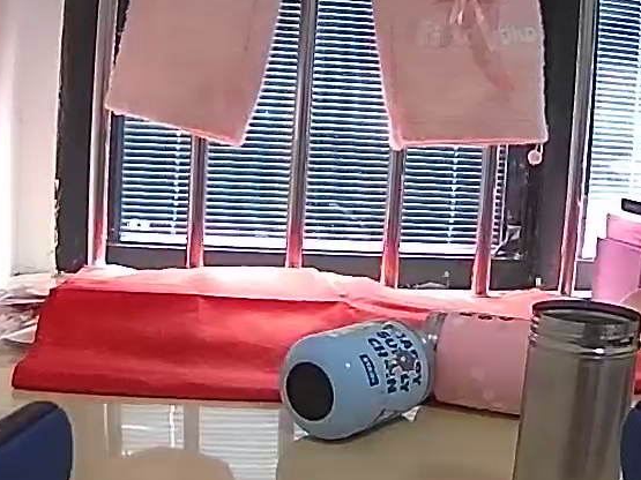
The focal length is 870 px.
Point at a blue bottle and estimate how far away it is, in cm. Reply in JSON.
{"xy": [359, 381], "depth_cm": 63.1}
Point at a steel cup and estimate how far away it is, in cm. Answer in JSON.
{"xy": [567, 436], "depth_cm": 45.2}
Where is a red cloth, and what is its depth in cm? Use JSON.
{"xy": [169, 344], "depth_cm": 82.3}
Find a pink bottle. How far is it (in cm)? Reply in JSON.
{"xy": [481, 361], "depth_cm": 71.1}
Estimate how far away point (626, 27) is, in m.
1.274
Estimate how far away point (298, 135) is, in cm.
113.5
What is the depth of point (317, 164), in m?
1.191
